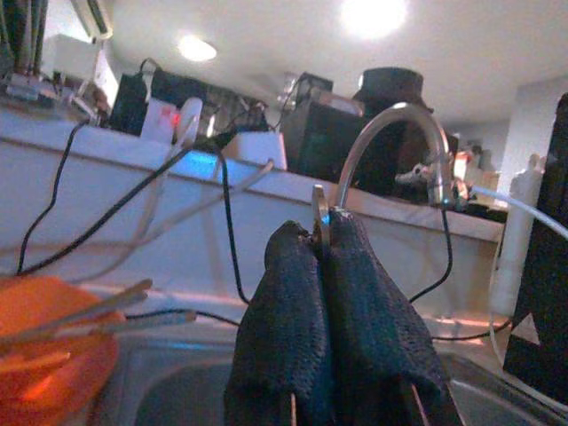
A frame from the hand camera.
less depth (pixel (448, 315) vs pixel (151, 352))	Pixel (151, 352).
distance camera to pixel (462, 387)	49.6 centimeters.
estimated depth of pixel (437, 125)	37.4 centimeters.
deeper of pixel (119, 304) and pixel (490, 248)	Pixel (490, 248).
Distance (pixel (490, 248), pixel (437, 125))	39.8 centimeters.
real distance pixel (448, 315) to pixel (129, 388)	56.1 centimeters.
